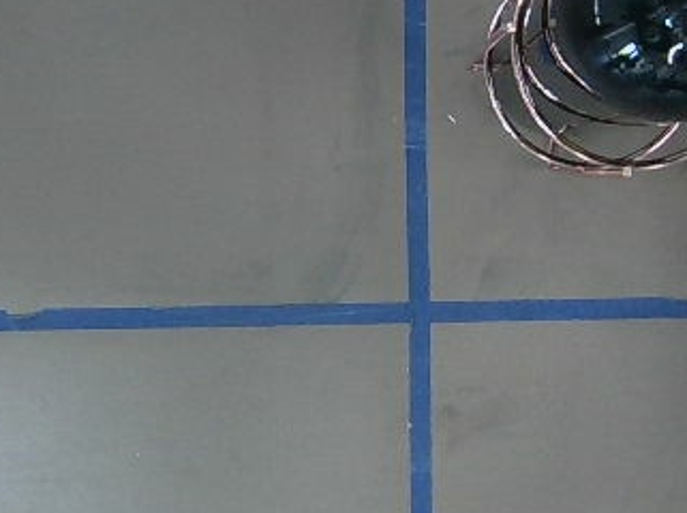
1. What's the range from the camera to point 450,402? Reply in plain English.
Relative to the camera, point 450,402 sits at a depth of 18.4 inches.
2. What's the range from the camera to point 182,163? Reply in plain English.
Relative to the camera, point 182,163 sits at a depth of 17.9 inches.
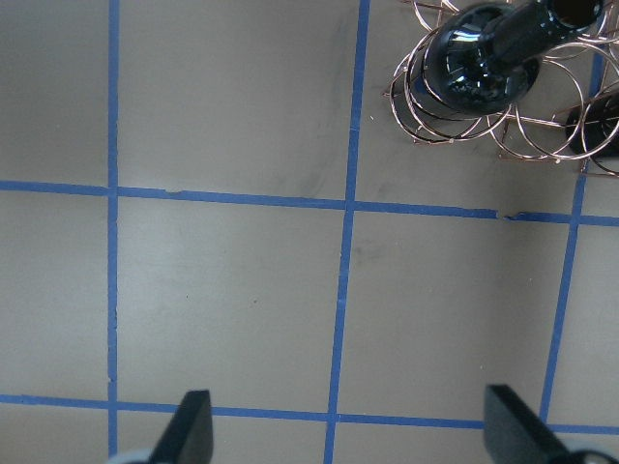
3. What's the range from the camera to point 461,389? Reply in plain English.
Relative to the camera, point 461,389 sits at a depth of 19.7 inches.
4. What's the range from the camera to point 213,59? Reply in plain English.
Relative to the camera, point 213,59 sits at a depth of 17.4 inches.
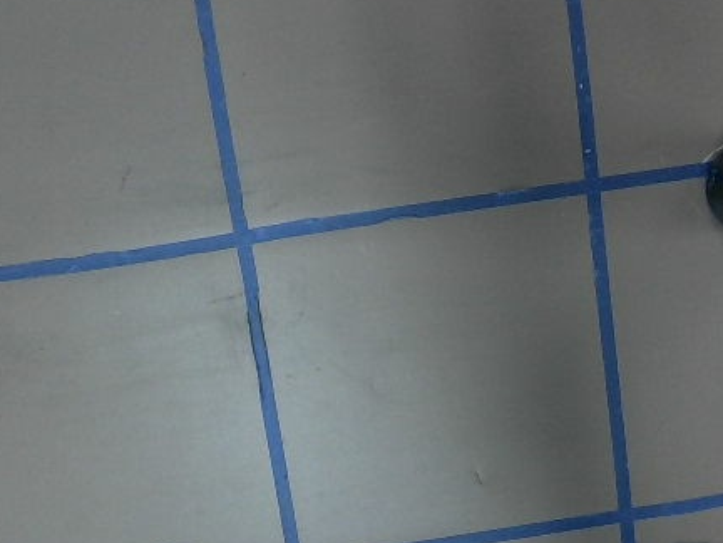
5. What's the range from the camera to point 300,443? Reply in plain English.
Relative to the camera, point 300,443 sits at a depth of 21.4 inches.
6. What's the range from the camera to point 680,260? Reply in plain English.
Relative to the camera, point 680,260 sits at a depth of 21.1 inches.
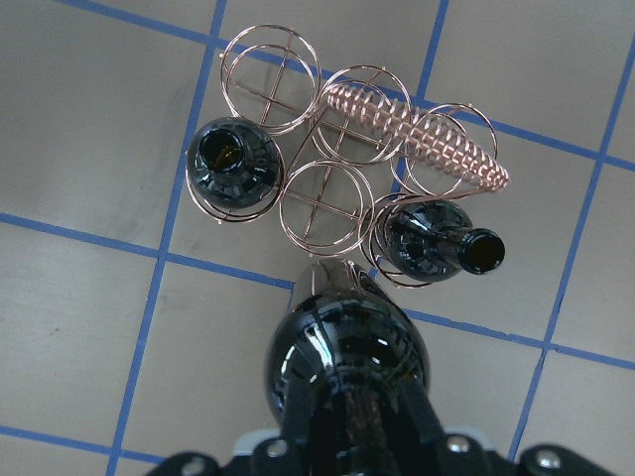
7. What's the range from the camera to point 239,246? Reply in plain English.
Relative to the camera, point 239,246 sits at a depth of 20.5 inches.
8. What's the range from the camera to point 374,326? Reply in plain English.
Relative to the camera, point 374,326 sits at a depth of 7.6 inches.
